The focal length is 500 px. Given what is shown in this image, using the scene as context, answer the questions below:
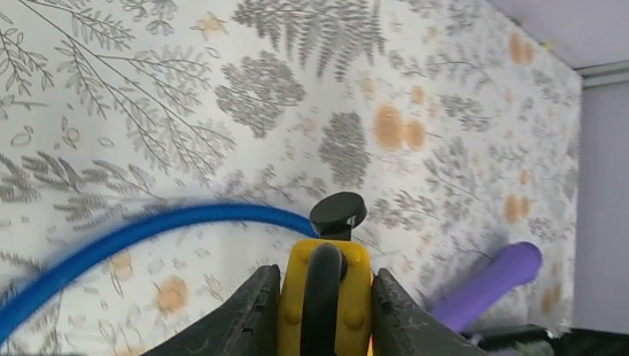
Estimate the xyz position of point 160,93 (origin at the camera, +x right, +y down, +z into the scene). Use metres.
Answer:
(-0.088, -0.047, 0.288)

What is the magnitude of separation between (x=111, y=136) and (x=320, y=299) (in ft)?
0.639

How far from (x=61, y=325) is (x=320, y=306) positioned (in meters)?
0.188

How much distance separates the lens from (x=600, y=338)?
589 mm

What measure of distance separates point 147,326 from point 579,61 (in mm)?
769

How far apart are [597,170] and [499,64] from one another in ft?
1.120

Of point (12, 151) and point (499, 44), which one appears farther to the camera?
point (499, 44)

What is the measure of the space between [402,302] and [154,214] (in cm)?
20.3

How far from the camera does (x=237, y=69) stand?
0.326m

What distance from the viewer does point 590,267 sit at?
2.580ft

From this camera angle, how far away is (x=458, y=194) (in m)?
0.517

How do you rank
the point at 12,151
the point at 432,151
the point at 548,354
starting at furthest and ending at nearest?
the point at 548,354 > the point at 432,151 > the point at 12,151

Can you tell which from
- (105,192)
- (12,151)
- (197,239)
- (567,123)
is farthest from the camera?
(567,123)

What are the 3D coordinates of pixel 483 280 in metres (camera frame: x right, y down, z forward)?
(0.176, 0.107, 0.500)

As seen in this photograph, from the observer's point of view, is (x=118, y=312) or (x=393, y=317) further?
(x=118, y=312)

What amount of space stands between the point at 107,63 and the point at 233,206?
105 millimetres

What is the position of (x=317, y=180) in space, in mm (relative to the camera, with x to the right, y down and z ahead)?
(2, 3, 372)

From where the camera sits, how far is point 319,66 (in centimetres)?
37.9

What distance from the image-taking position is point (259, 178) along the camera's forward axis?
1.100 ft

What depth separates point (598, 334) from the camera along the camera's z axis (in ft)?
1.936

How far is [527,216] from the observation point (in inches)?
25.18

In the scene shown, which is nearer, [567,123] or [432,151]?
[432,151]

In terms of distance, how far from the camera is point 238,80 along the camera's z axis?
326 mm
